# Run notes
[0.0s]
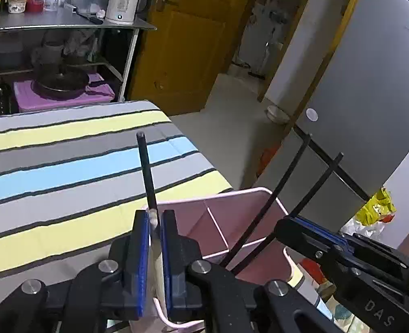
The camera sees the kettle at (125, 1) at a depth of 35 inches.
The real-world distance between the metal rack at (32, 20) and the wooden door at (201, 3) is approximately 39 inches.
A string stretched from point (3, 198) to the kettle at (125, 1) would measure 41 inches.
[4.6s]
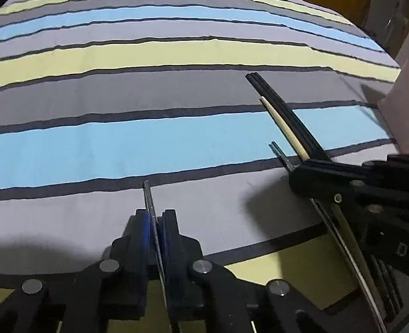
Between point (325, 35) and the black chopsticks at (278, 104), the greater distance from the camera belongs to point (325, 35).
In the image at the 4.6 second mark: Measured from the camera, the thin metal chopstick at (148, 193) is 5 inches away.
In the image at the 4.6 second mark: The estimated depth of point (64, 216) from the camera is 4 inches.
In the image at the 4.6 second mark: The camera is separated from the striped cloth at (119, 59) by 7 inches.
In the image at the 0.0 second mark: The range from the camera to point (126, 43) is 49 inches.
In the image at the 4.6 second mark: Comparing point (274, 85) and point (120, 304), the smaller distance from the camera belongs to point (120, 304).
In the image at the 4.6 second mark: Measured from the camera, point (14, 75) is 6 inches away.
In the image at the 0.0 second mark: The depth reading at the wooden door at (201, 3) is 51 inches.
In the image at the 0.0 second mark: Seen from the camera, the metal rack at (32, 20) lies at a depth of 29 inches.
